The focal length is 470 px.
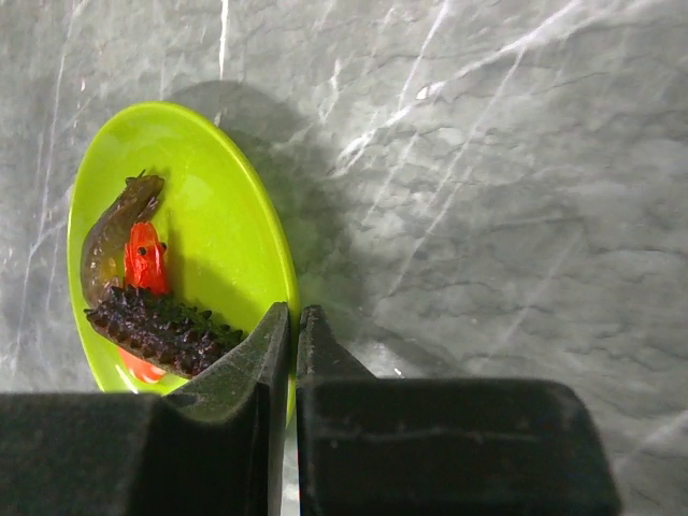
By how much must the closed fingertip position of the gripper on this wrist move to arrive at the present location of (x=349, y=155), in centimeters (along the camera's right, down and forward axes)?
(1.6, -5.1, 0.1)

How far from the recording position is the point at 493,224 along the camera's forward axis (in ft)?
0.42

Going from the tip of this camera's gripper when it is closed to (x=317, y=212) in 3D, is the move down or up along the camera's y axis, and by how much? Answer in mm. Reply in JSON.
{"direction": "up", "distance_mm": 34}

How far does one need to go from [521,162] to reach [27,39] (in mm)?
280

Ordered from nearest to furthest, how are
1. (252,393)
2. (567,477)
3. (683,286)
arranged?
1. (567,477)
2. (252,393)
3. (683,286)

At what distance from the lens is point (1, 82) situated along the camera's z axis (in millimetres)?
276

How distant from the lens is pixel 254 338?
0.11 m

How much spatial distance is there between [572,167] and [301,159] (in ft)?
0.28

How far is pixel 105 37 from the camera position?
21.2 centimetres

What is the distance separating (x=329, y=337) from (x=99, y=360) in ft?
0.53

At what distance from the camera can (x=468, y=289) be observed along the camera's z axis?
135 millimetres

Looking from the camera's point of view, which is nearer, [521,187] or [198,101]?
[521,187]

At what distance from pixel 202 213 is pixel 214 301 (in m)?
0.04

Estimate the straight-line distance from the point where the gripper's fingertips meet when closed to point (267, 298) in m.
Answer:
0.02

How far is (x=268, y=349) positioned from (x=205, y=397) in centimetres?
2.6

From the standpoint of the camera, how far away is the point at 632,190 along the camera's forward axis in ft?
0.36

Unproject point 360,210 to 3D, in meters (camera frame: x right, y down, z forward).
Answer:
(0.005, -0.015, 0.150)

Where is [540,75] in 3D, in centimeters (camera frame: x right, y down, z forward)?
(4.8, -4.5, 11.8)

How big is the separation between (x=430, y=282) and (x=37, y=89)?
251 millimetres

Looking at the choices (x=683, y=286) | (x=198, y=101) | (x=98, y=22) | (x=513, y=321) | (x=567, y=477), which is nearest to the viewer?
(x=567, y=477)

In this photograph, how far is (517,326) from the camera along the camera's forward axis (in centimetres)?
12.9

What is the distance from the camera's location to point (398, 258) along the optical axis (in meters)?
0.14

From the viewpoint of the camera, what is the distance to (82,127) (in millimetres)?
233

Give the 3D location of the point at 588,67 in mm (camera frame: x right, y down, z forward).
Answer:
(57, -45, 112)

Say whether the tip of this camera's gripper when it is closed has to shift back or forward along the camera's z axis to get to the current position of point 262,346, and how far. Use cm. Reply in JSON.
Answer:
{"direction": "back", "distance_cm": 4.6}

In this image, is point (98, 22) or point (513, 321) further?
point (98, 22)

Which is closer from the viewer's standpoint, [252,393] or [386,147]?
[252,393]
